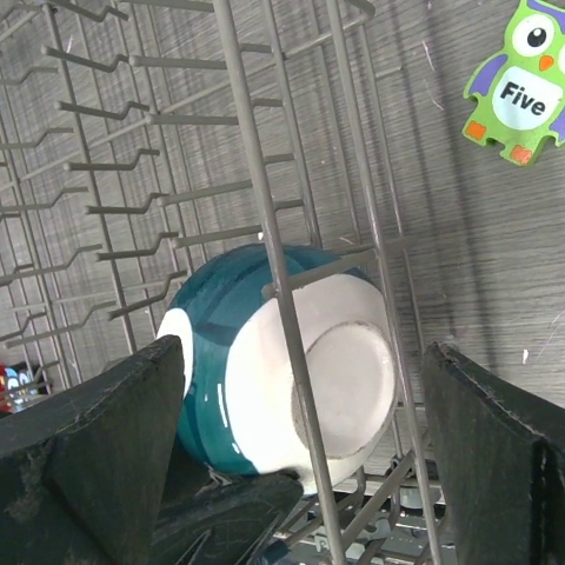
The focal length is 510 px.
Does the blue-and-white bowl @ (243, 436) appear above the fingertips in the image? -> No.
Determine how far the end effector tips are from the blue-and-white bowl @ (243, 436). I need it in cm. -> 5.3cm from the fingertips.
